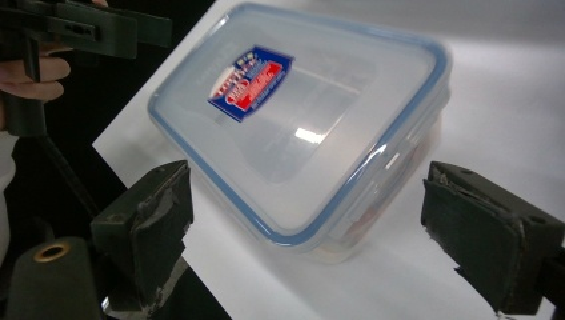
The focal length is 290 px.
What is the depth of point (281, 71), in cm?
17.2
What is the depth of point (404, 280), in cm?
15.5
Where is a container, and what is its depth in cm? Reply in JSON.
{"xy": [297, 104], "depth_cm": 15.4}
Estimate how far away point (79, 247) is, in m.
0.061
